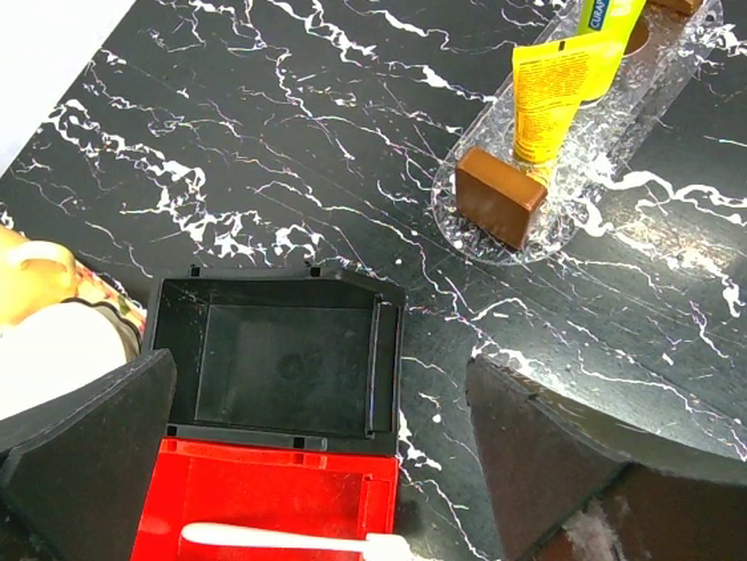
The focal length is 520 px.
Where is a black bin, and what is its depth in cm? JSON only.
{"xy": [285, 352], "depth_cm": 42.2}
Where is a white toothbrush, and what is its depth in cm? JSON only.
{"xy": [388, 552], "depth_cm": 32.1}
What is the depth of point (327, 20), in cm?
49.5
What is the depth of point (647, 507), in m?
0.067
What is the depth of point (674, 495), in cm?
6.2
